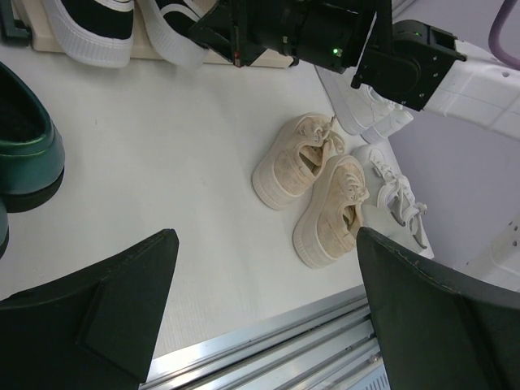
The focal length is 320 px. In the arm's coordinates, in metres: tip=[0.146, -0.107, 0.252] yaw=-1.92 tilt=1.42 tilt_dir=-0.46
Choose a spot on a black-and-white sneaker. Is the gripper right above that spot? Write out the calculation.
Black-and-white sneaker: pixel (93, 28)
Going straight down, the gripper lands at: (120, 307)
Error right in the picture ≈ -0.108 m
Error up in the picture ≈ 0.248 m
Picture right, in the arm's axes = (cos(yaw), sin(yaw)) = (cos(-1.92), sin(-1.92)) = (-0.342, -0.940)
Picture up, in the arm's axes = (-sin(yaw), cos(yaw)) = (0.940, -0.342)
Move = error right * picture right + error up * picture up = -0.108 * (-0.342, -0.940) + 0.248 * (0.940, -0.342) = (0.270, 0.017) m
Goal = tip + move = (0.146, -0.107) + (0.270, 0.017) = (0.416, -0.090) m
Distance to move = sqrt(0.270^2 + 0.017^2) = 0.271 m
Lined up (within 0.02 m)? 0.271 >= 0.02, so no
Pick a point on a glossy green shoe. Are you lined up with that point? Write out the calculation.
Glossy green shoe: pixel (31, 146)
Going straight down, the gripper lands at: (120, 307)
Error right in the picture ≈ -0.111 m
Error up in the picture ≈ 0.086 m
Picture right, in the arm's axes = (cos(yaw), sin(yaw)) = (cos(-1.92), sin(-1.92)) = (-0.342, -0.940)
Picture up, in the arm's axes = (-sin(yaw), cos(yaw)) = (0.940, -0.342)
Move = error right * picture right + error up * picture up = -0.111 * (-0.342, -0.940) + 0.086 * (0.940, -0.342) = (0.119, 0.075) m
Goal = tip + move = (0.146, -0.107) + (0.119, 0.075) = (0.265, -0.032) m
Distance to move = sqrt(0.119^2 + 0.075^2) = 0.141 m
Lined up (within 0.02 m)? 0.141 >= 0.02, so no
